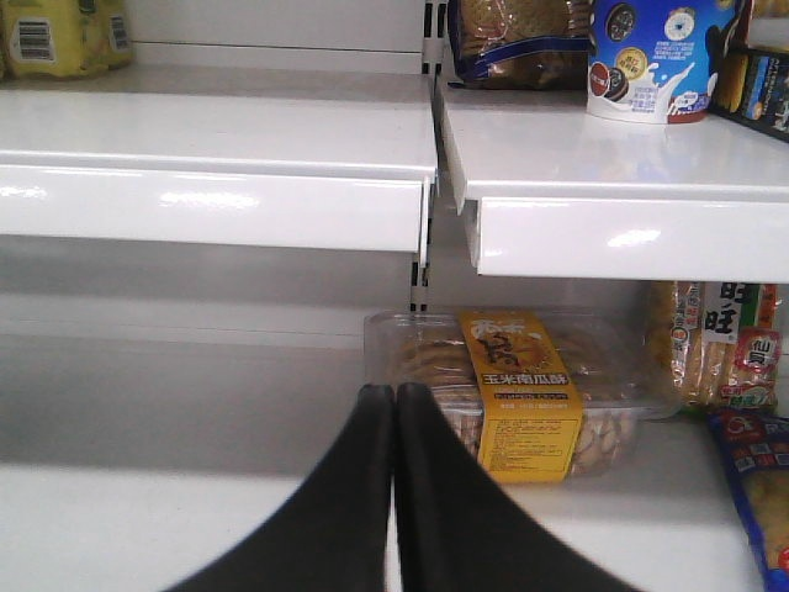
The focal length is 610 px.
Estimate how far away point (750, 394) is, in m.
0.56
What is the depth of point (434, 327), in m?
0.55
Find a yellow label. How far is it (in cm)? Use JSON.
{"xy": [533, 403], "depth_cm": 44.3}
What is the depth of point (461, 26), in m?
0.45
